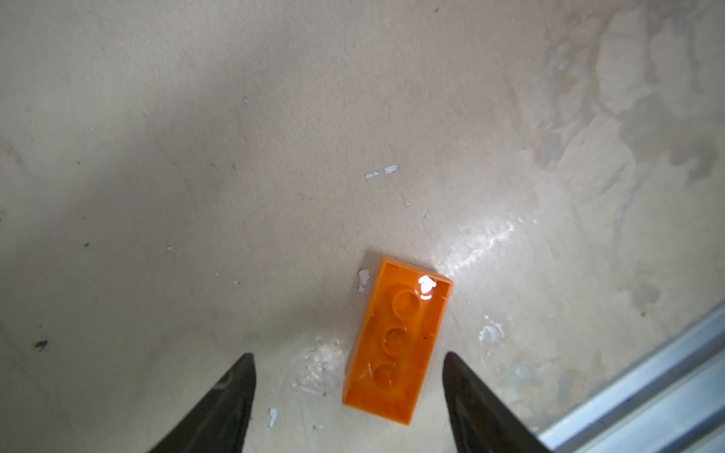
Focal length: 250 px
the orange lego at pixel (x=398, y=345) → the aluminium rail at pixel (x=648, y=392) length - 126 mm
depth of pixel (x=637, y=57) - 116 mm
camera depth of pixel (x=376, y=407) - 112 mm
